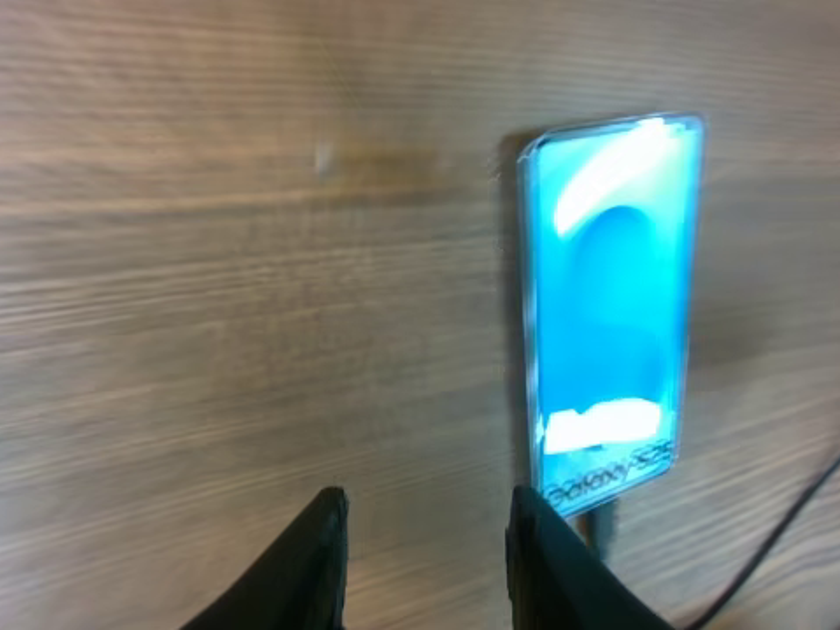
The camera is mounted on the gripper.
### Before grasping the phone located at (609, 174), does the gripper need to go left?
No

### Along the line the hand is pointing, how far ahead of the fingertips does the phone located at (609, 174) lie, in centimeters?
11.6 cm.

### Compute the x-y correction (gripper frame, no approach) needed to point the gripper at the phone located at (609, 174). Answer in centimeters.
Right 5.8 cm and up 3.2 cm.

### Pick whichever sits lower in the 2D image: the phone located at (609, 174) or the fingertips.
The fingertips.

